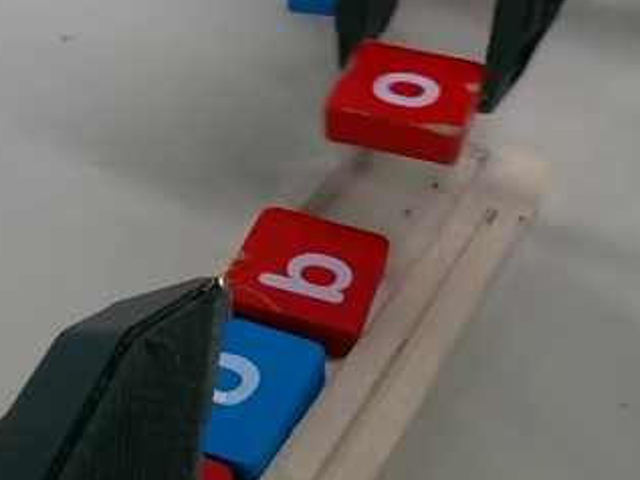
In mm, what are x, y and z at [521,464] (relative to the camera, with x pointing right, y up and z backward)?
(38, -43, -146)

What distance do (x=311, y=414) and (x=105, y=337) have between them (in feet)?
0.26

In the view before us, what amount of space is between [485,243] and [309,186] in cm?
5.1

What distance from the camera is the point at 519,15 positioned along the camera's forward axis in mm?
174

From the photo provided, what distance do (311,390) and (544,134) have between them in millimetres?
126

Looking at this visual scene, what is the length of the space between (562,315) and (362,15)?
0.277ft

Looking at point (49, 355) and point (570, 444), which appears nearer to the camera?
point (49, 355)

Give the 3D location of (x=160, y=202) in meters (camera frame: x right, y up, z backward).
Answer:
(-0.040, 0.010, -0.214)

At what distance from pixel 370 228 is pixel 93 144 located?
86mm

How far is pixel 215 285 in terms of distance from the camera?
0.10m

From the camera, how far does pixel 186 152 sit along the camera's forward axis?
0.762 ft

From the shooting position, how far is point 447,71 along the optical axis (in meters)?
0.18

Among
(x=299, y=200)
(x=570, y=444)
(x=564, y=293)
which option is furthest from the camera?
(x=299, y=200)

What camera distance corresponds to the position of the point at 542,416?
0.15m

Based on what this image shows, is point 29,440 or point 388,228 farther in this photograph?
point 388,228

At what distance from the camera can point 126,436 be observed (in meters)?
0.07

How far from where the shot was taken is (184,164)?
22.8 centimetres

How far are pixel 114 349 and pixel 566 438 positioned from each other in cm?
10.4

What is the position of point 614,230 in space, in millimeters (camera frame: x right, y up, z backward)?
(78, 3, -201)

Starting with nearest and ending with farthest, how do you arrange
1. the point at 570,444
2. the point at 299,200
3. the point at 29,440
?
the point at 29,440 < the point at 570,444 < the point at 299,200

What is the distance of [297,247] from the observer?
7.01 inches

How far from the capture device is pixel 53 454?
6.5cm
